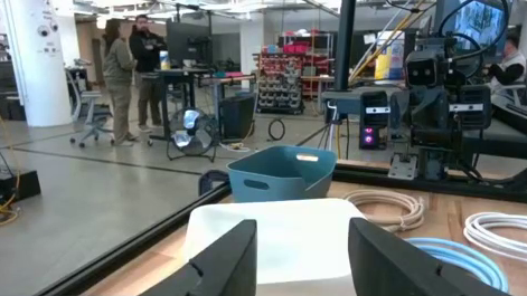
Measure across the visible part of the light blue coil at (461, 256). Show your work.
Actual span: about 10.3 cm
Edges: (425, 238), (507, 280)
Span in the image = sqrt((507 - 425)^2 + (280 - 238)^2) = 92 px
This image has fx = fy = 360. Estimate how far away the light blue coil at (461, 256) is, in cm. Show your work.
Distance from the camera = focal length * actual span / span in the image = 360 * 10.3 / 92 = 40.3 cm
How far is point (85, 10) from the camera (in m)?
5.720
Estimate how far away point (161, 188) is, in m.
3.491
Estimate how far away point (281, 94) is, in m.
5.454
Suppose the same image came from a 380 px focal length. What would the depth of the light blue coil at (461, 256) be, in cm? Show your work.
Distance from the camera = focal length * actual span / span in the image = 380 * 10.3 / 92 = 42.5 cm
